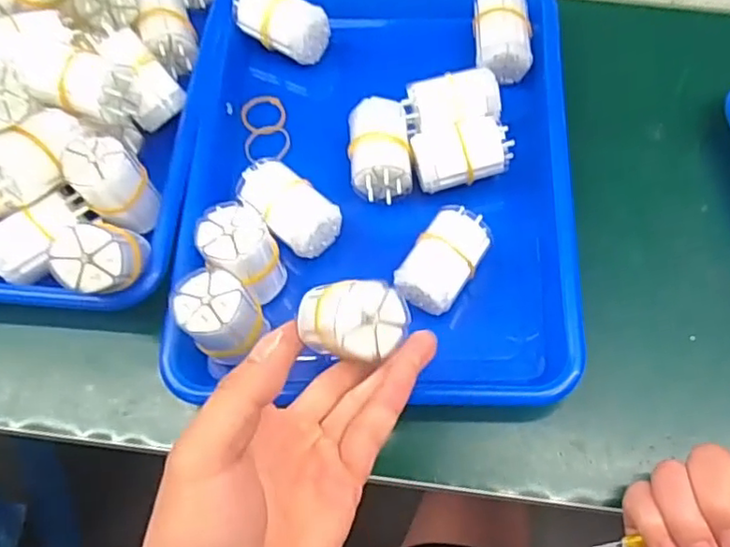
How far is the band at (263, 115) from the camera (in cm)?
45.0
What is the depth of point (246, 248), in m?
0.358
